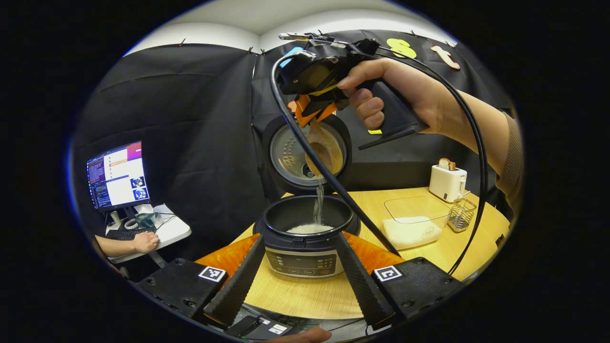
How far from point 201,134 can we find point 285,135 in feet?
2.17

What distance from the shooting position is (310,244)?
197 millimetres

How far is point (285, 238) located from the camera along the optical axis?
0.692 ft

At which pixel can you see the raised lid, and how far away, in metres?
[286, 157], 0.362 metres

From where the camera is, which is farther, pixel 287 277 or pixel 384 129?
pixel 287 277

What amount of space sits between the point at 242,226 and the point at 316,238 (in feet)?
2.85

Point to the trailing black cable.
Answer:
(333, 181)

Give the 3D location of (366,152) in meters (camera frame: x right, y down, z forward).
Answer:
(0.316, -0.119, 0.721)

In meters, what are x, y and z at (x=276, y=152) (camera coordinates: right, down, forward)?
(-0.066, -0.054, 0.351)

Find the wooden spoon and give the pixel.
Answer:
(324, 150)

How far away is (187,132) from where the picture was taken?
0.61 m

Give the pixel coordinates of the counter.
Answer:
[310, 295]

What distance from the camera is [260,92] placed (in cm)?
85.2

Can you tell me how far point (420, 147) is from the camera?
59.2 centimetres

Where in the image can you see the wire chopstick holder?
[462,215]

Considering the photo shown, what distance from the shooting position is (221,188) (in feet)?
2.63

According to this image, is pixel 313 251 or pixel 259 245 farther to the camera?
pixel 313 251

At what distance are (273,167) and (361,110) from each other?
0.27m

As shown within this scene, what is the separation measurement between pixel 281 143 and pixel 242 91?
0.79 meters

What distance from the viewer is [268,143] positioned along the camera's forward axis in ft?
1.10

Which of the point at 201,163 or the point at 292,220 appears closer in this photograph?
the point at 292,220

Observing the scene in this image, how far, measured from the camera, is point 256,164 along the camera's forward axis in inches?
37.31

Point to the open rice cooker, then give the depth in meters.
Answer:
(305,238), 0.208 meters
